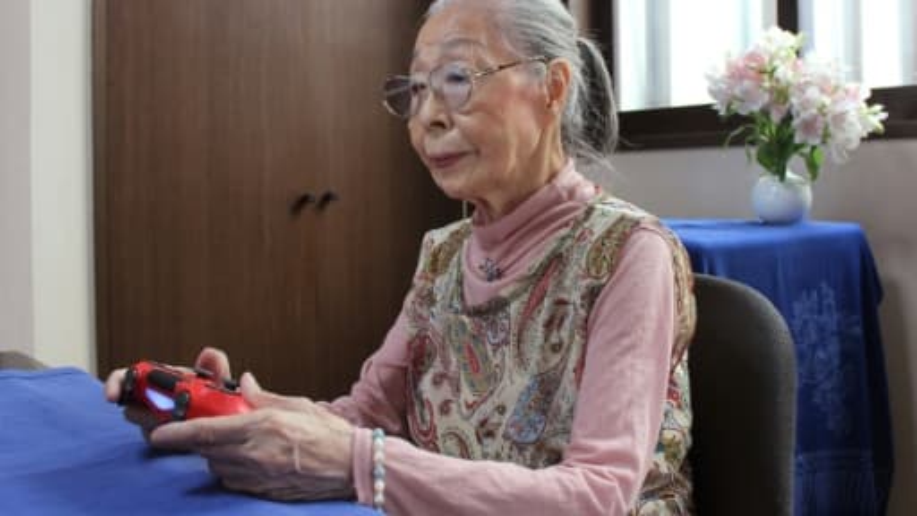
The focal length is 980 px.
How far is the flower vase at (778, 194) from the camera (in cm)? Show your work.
Edges: (751, 197), (812, 197)
Real size ~ 13.3 cm
Apparent size = 812 - 751 = 61 px
Depth = focal length * real size / apparent size = 980 * 13.3 / 61 = 213.7 cm
